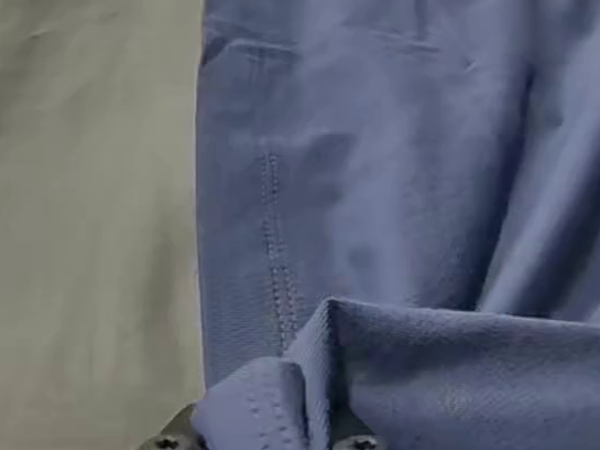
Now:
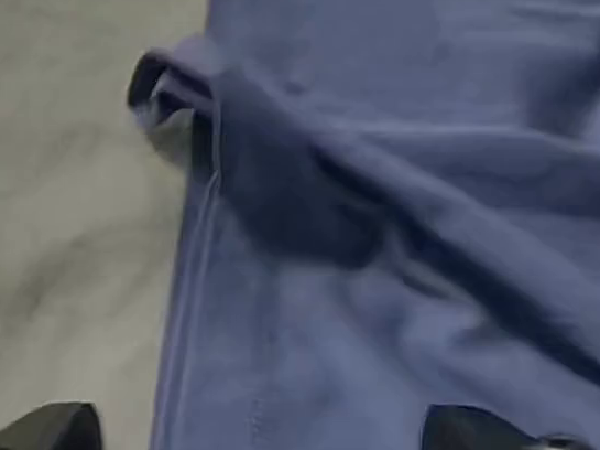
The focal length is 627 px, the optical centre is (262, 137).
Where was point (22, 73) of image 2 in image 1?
out of view
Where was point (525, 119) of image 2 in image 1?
out of view
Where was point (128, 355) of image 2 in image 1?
out of view
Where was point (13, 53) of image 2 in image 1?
out of view
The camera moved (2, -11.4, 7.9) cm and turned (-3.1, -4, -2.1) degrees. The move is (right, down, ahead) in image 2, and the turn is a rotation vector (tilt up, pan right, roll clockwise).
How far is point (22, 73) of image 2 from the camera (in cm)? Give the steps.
Same point in image 1: out of view, so can't triangulate
Estimated depth ≈ 18.4 cm
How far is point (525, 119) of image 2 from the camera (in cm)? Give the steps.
Same point in image 1: out of view, so can't triangulate
Estimated depth ≈ 21.1 cm
